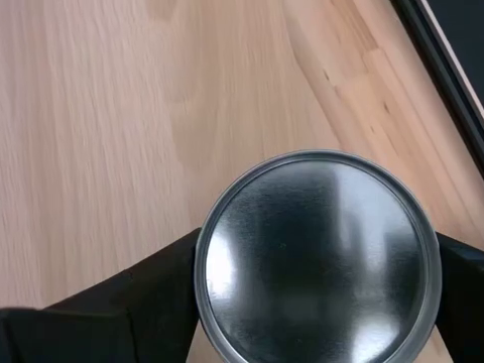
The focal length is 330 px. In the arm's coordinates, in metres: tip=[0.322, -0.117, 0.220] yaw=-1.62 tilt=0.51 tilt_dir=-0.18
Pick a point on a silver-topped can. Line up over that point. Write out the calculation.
Silver-topped can: pixel (317, 257)
Where the gripper would land: (315, 238)
Offset right in the image ~ -0.003 m
Offset up in the image ~ -0.005 m
Image right, in the arm's axes = (cos(yaw), sin(yaw)) = (cos(-1.62), sin(-1.62)) = (-0.049, -0.999)
Image up, in the arm's axes = (-sin(yaw), cos(yaw)) = (0.999, -0.049)
Move = offset right * image right + offset up * image up = -0.003 * (-0.049, -0.999) + (-0.005) * (0.999, -0.049) = (-0.005, 0.003) m
Goal = tip + move = (0.322, -0.117) + (-0.005, 0.003) = (0.317, -0.114) m
Distance to move = sqrt((-0.005)**2 + 0.003**2) = 0.006 m
Lined up before moving (within 0.02 m)? 0.006 < 0.02, so yes
